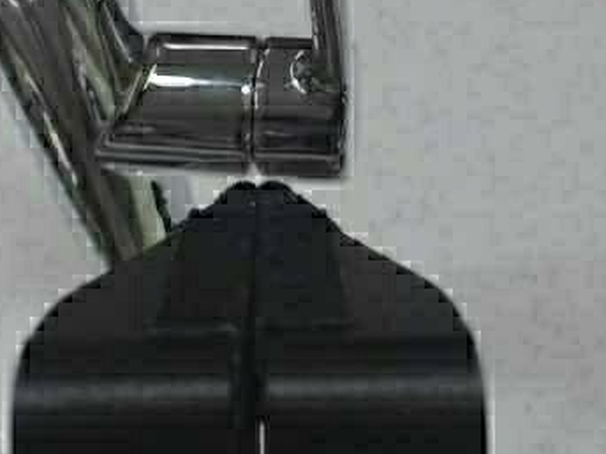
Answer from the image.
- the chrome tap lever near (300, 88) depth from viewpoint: 0.155 metres
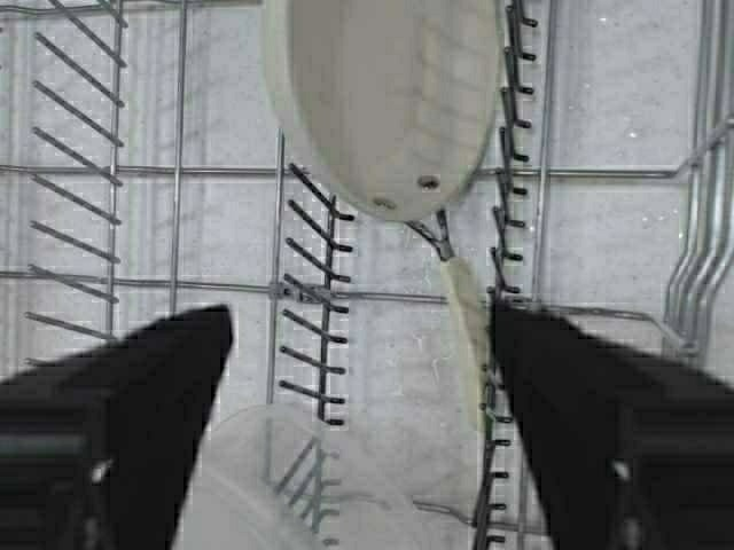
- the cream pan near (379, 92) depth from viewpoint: 0.397 metres
